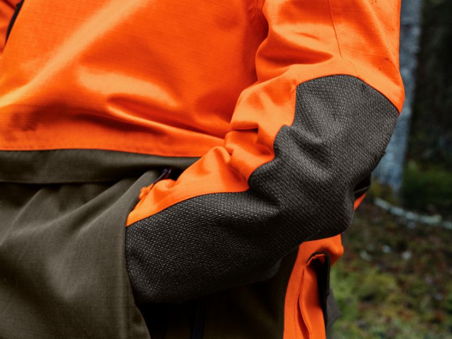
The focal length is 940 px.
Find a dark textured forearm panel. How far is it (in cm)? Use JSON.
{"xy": [268, 201], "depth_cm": 100.3}
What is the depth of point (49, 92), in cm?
113.4
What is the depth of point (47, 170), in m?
1.173
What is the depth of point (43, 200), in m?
1.181
